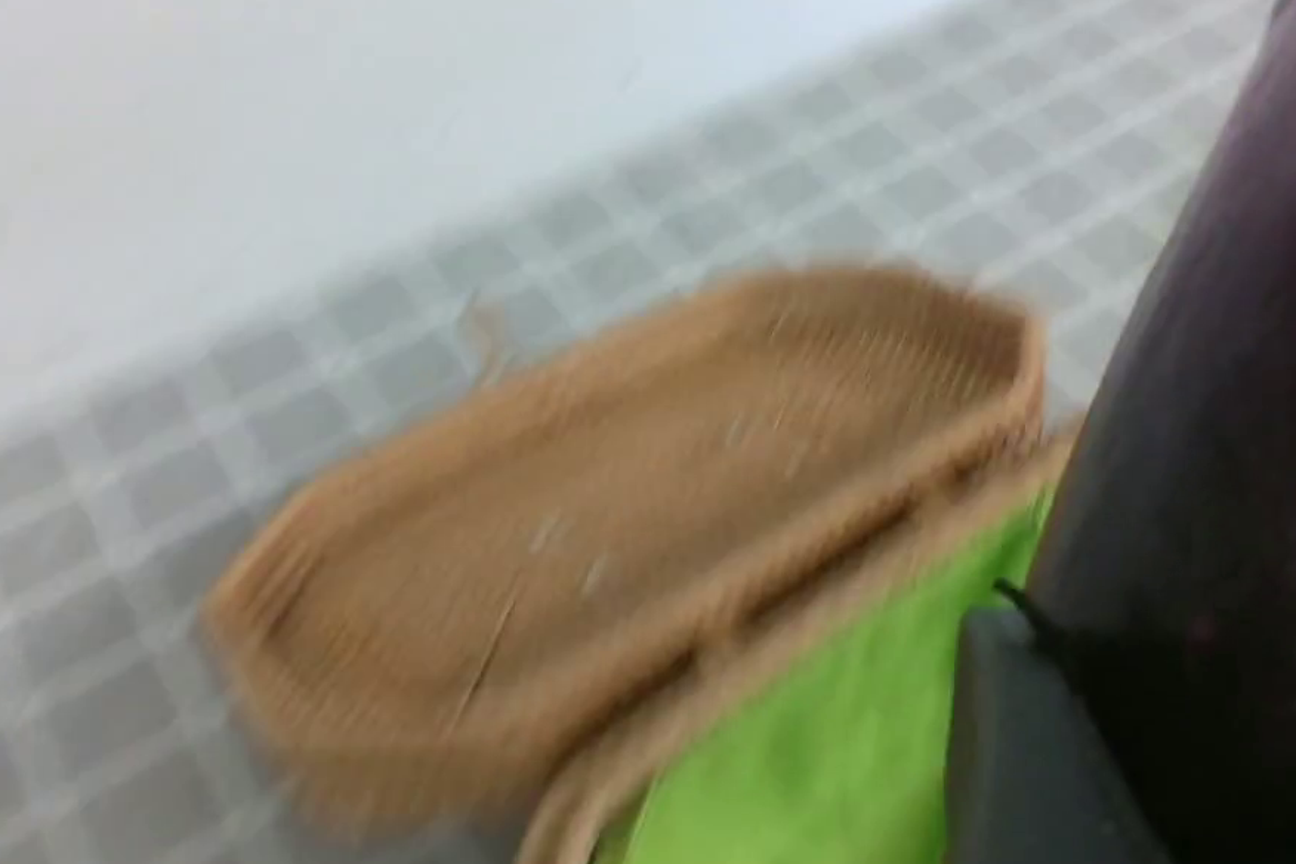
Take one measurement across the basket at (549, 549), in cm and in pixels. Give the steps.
Real size: about 29.0 cm
Edges: (262, 740), (981, 297)
Size in pixels = sqrt((981 - 262)^2 + (740 - 297)^2) = 845 px
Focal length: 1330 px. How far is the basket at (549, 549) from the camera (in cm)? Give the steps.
Distance from the camera = focal length * real size / size in pixels = 1330 * 29.0 / 845 = 45.6 cm
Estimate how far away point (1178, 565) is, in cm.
9.6
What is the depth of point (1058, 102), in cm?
66.5
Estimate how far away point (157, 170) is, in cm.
51.2
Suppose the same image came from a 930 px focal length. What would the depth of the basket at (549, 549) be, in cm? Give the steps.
Distance from the camera = focal length * real size / size in pixels = 930 * 29.0 / 845 = 31.9 cm
